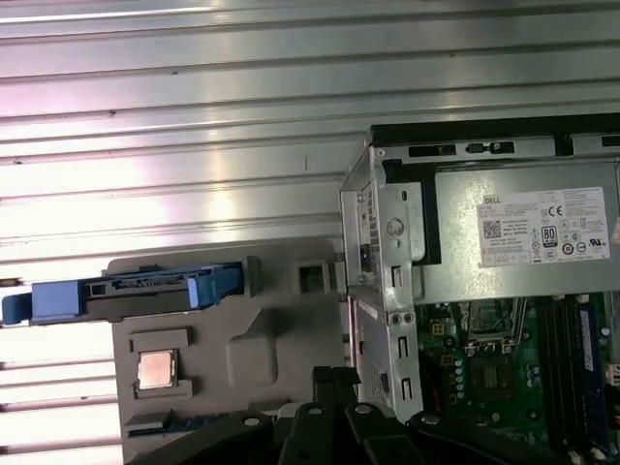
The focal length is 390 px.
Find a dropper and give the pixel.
No dropper visible.
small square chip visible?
Yes.
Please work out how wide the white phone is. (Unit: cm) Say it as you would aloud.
Can't see any white phone.
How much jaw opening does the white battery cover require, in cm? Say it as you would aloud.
Not visible.
